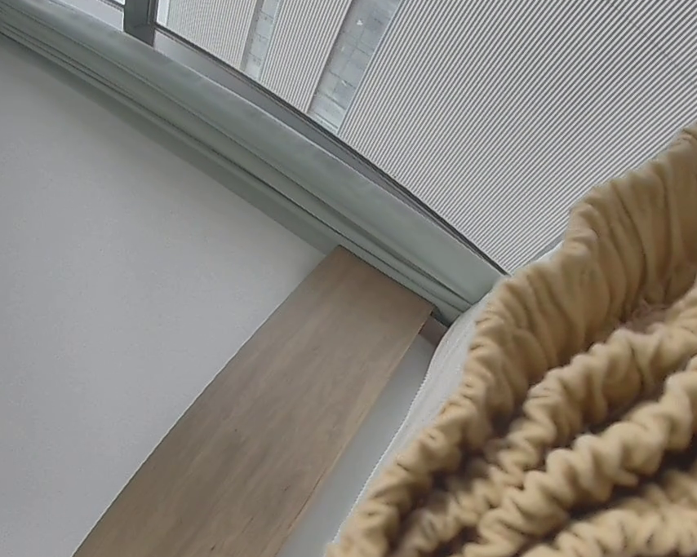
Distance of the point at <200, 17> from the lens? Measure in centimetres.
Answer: 139.2
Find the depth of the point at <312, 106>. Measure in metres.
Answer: 1.385
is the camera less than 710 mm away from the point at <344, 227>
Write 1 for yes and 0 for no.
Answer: 0
